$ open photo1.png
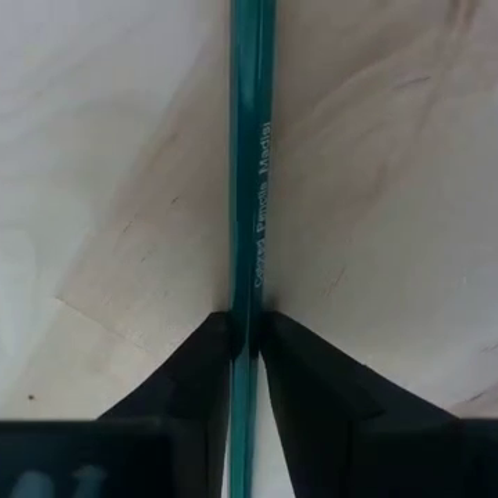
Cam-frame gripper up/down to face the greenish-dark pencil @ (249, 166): up
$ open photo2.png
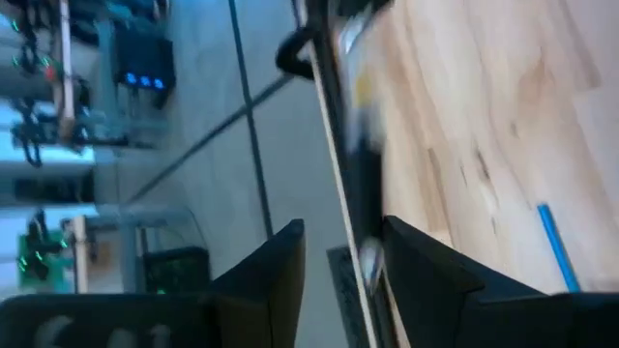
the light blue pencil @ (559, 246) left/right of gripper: right
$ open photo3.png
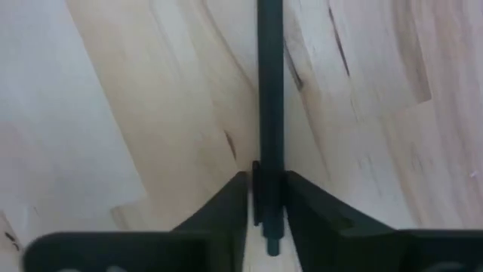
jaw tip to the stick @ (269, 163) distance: 2cm
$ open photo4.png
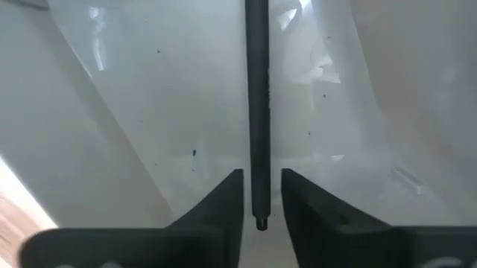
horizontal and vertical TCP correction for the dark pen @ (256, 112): left: 0cm, then up: 3cm
